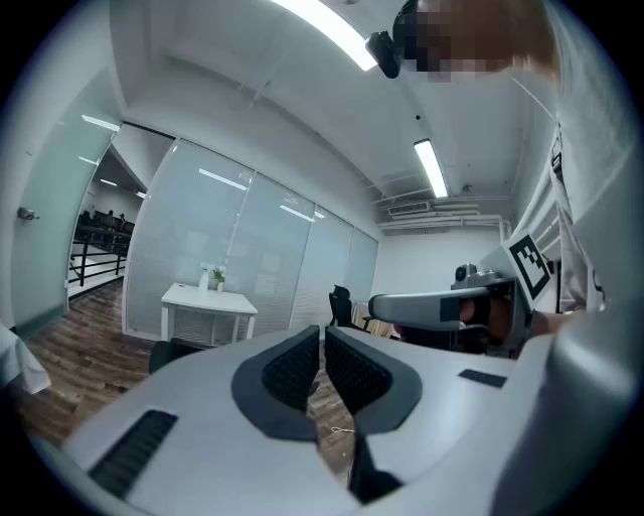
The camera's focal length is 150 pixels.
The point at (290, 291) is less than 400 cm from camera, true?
Yep
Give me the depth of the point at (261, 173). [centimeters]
177.5 cm
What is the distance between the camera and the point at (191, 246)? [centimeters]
133.1 cm
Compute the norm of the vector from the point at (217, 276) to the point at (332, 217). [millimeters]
1979 mm
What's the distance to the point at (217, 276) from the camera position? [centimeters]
142.4 cm
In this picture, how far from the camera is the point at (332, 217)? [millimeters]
2619 mm
